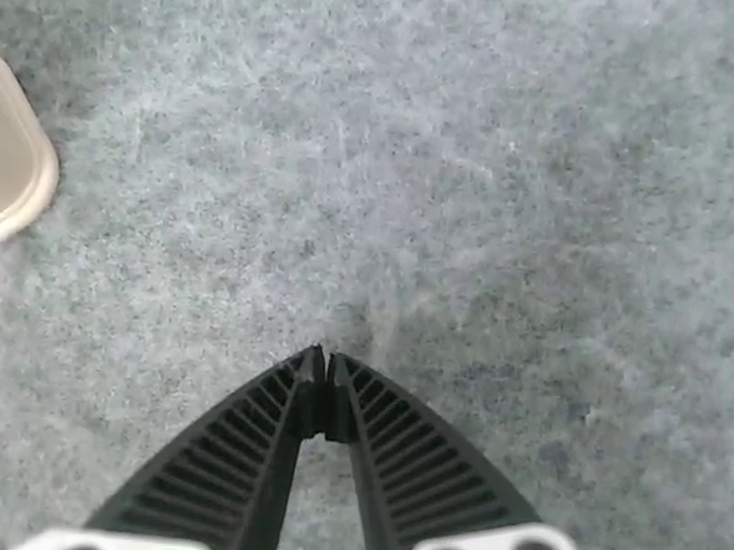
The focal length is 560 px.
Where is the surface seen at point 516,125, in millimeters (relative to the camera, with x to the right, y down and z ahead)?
(41, -41, 154)

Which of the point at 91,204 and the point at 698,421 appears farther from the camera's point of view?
the point at 91,204

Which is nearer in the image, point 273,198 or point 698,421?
point 698,421

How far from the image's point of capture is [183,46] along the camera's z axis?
0.17 meters

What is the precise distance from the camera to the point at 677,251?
139 millimetres

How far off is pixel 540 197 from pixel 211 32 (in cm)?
11.1

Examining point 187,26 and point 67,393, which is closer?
point 67,393

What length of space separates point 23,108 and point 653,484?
19.3cm

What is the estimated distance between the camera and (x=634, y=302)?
0.14 meters

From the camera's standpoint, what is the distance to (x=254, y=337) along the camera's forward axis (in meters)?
0.15

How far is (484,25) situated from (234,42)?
7.5 cm

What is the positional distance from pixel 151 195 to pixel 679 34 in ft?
0.51

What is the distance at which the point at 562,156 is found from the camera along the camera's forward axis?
0.15 m

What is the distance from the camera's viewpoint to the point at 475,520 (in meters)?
0.08

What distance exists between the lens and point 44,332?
0.506 ft

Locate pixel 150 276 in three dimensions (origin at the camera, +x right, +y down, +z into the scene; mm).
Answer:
(-60, 1, 155)

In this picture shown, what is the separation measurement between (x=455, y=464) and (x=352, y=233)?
0.08m

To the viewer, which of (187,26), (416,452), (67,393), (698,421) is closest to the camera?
(416,452)

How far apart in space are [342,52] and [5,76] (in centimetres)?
9.8

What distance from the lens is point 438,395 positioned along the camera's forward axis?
0.14m

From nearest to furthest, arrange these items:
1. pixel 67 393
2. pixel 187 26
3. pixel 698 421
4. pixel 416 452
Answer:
pixel 416 452 → pixel 698 421 → pixel 67 393 → pixel 187 26

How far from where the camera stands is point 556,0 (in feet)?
0.53

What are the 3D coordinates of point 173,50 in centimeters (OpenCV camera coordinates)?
(-5.9, -6.9, 17.4)
